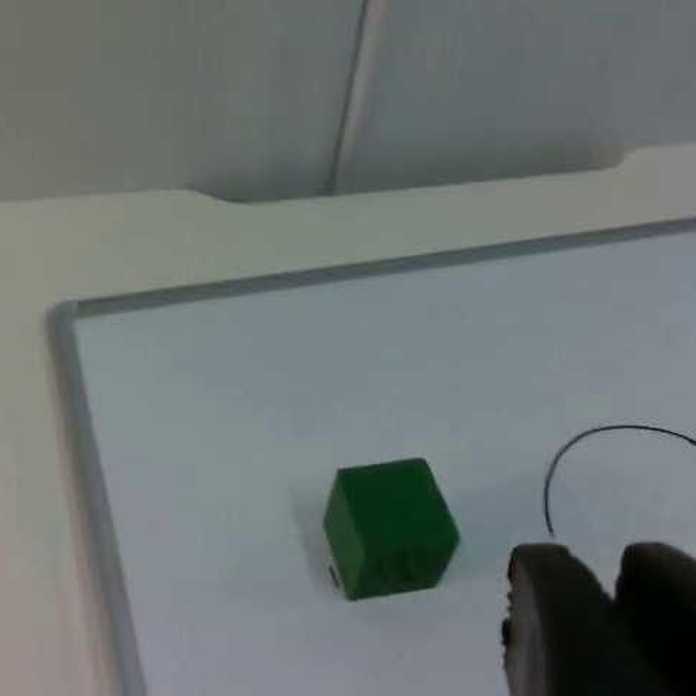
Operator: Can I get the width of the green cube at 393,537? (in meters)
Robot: Around 0.068 m
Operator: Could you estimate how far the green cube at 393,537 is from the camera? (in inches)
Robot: Around 16.8 in
